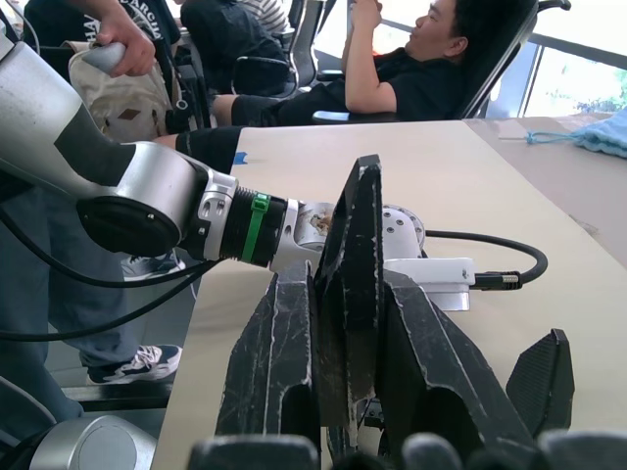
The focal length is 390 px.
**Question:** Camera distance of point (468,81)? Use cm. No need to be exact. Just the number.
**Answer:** 104

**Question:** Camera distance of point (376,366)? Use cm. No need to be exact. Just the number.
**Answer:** 8

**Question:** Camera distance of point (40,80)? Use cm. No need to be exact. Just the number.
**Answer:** 22

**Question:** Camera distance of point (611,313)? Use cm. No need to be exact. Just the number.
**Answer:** 31

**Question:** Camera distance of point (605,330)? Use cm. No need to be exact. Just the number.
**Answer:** 30

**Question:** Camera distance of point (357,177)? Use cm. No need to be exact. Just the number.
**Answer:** 8

